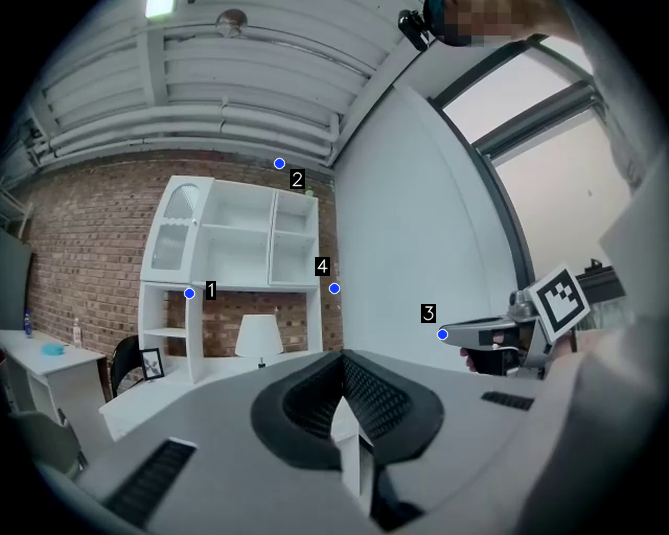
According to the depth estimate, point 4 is one hundred thirty-one centimetres from the camera.
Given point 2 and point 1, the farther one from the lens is point 2.
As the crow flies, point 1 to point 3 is ninety-five centimetres.
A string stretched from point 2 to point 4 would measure one hundred thirty-three centimetres.
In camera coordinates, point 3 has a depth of nineteen centimetres.
